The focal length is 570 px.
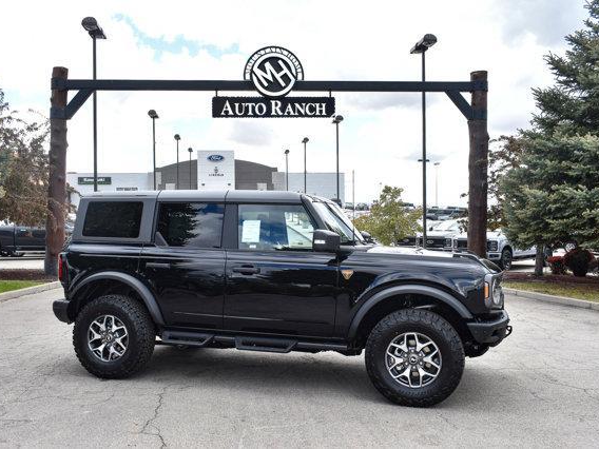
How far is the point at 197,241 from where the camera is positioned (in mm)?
5749

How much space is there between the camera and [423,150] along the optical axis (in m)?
21.5

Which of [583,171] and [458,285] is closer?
[458,285]

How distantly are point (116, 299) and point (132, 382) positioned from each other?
0.84m

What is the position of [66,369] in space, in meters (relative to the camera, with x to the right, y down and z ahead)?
(-2.52, 1.57, 6.08)

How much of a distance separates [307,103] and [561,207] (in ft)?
21.4

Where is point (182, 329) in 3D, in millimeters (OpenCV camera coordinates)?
(-1177, 1059, 5688)

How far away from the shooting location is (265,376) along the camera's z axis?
5.91 metres

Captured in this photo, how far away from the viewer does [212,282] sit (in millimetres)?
5518

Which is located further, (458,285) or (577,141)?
(577,141)

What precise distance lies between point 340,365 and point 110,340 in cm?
253

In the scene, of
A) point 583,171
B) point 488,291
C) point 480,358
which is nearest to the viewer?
point 488,291

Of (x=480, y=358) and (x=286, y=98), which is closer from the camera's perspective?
(x=480, y=358)

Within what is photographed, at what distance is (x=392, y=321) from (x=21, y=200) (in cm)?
1363

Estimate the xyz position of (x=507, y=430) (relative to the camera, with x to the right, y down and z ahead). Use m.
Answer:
(1.61, 1.60, 4.41)

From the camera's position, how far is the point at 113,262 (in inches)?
229

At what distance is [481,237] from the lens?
1459cm

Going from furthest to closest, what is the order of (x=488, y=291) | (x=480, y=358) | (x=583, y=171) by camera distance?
(x=583, y=171), (x=480, y=358), (x=488, y=291)

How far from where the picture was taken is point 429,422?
15.1 feet

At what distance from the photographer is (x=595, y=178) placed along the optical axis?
1320 cm

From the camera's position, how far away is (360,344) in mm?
5479

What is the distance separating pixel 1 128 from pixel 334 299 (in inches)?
592

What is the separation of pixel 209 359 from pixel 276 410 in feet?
6.54
